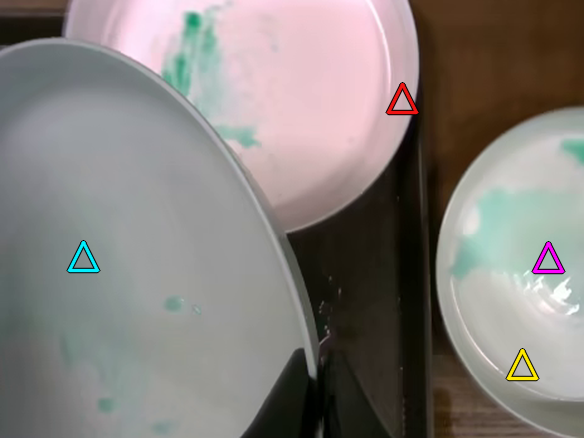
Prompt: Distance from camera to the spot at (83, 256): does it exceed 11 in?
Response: No

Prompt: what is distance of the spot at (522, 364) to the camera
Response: 8.8 in, roughly.

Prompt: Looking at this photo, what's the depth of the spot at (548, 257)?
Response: 8.9 in, roughly.

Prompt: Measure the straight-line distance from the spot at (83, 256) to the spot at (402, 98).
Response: Best guess: 6.8 in.

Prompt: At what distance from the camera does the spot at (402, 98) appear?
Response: It's about 8.7 in away.

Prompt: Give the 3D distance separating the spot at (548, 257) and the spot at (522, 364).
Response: My estimate is 2.5 in.

